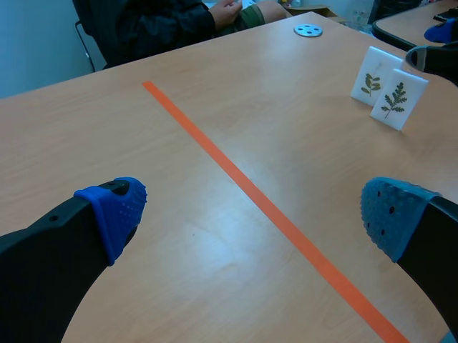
> Grasp planning: width of the white card @ (403, 91)?
[A] 163 mm [B] 30 mm [C] 53 mm [D] 93 mm
[C] 53 mm
> The white card @ (403, 91) length?
[A] 53 mm [B] 135 mm [C] 85 mm [D] 34 mm
[C] 85 mm
